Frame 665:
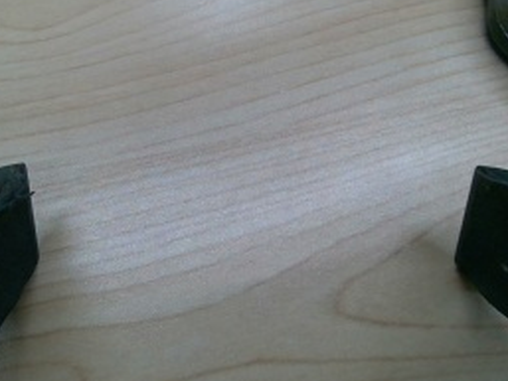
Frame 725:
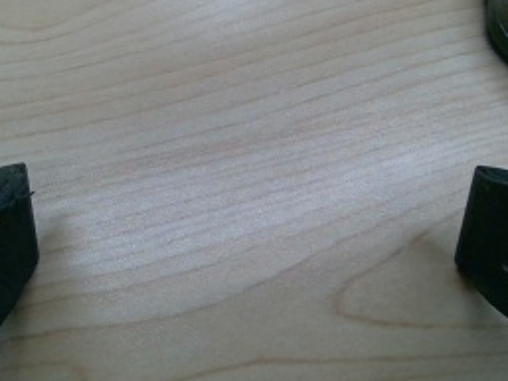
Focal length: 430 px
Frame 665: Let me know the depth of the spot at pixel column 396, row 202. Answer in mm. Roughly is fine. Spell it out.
One hundred six millimetres.

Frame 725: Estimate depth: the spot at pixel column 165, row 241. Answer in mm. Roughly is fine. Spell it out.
Ninety-seven millimetres.

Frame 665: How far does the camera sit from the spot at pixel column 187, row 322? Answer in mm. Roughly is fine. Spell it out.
Ninety-one millimetres.

